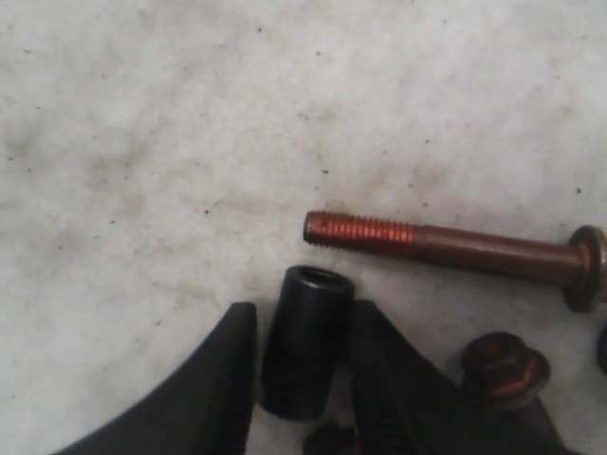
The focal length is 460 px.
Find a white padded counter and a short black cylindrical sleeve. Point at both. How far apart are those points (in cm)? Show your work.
White padded counter: at (142, 142), depth: about 12.4 cm
Short black cylindrical sleeve: at (306, 341), depth: about 11.0 cm
Gap across the image: about 6.5 cm
Depth gap = 12.4 - 11.0 = 1.4 cm
Total distance = sqrt(gap across the image^2 + depth gap^2) = sqrt(6.5^2 + 1.4^2) = 6.6 cm
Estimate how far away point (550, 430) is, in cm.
11.1
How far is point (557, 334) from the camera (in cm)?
11.8
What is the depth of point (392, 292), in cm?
12.1
